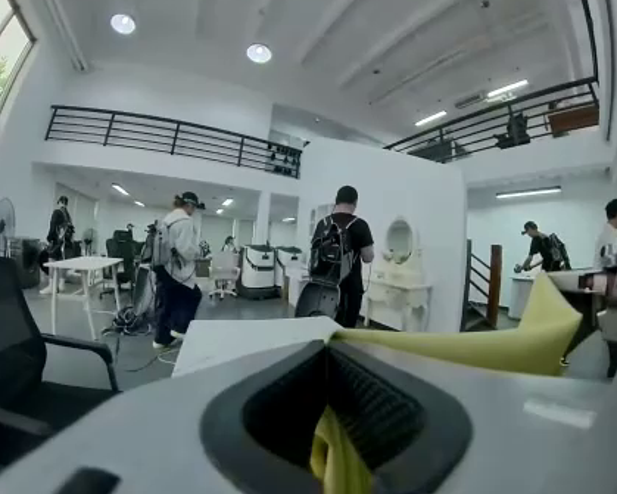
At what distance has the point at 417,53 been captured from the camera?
4.354 meters

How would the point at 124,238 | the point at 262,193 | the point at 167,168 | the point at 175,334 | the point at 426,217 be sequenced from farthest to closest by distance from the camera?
the point at 262,193 > the point at 167,168 > the point at 124,238 > the point at 426,217 > the point at 175,334

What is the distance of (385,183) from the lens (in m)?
3.021

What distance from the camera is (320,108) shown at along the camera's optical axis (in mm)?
5876

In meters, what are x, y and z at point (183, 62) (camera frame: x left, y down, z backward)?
(3.103, -4.378, -4.026)

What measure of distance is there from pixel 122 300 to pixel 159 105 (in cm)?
413.8

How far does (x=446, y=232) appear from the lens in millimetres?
2212

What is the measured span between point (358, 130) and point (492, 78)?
4511 mm

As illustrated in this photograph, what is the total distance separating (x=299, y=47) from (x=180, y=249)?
6.148m

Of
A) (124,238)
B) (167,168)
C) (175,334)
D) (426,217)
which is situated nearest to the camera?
(175,334)

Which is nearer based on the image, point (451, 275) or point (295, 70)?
point (451, 275)

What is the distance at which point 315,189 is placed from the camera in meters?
4.692

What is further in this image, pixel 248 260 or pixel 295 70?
pixel 295 70

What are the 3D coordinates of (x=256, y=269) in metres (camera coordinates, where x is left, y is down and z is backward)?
(0.996, 0.431, -4.278)

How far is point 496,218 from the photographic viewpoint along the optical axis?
383.0 centimetres

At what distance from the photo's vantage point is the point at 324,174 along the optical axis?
14.541 feet

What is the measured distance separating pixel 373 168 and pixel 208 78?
4675 millimetres

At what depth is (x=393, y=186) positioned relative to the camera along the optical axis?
288.0cm

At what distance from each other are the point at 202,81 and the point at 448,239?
6.082m

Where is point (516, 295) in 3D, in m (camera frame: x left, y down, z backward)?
(-3.772, 0.960, -3.128)

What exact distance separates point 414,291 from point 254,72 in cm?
626.7

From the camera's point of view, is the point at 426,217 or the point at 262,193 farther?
the point at 262,193

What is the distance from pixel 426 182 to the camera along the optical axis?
2439 millimetres
